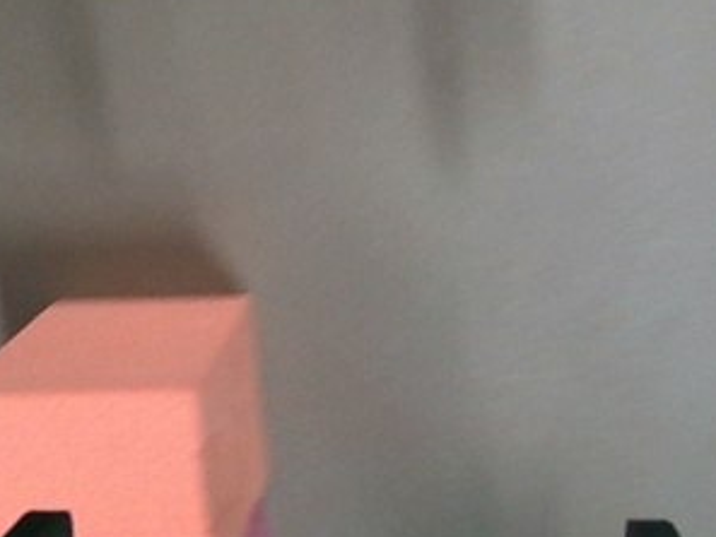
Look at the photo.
**Question:** I'd like the distance from the camera to the orange block located at (x=104, y=446). [centimeters] Roughly is fine. Answer in JSON.
**Answer:** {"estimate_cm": 22}

**Question:** For my depth test, please say which of the point at (x=464, y=528) and the point at (x=478, y=3) is the farther object. Answer in JSON.
**Answer:** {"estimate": "point at (x=464, y=528)"}

**Question:** Identify whichever of the point at (x=343, y=516) and the point at (x=165, y=396) lies farther from the camera. Answer in JSON.
**Answer:** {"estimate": "point at (x=343, y=516)"}

**Question:** Distance of the point at (x=570, y=480) from the lens, in centimeters? Roughly is fine. Answer in JSON.
**Answer:** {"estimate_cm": 29}

**Question:** distance camera the point at (x=714, y=261)
[centimeters] Roughly is fine. Answer in JSON.
**Answer:** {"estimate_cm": 26}

**Question:** What's the camera's distance to the point at (x=546, y=282), in centimeters? Roughly is fine. Answer in JSON.
**Answer:** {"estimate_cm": 27}

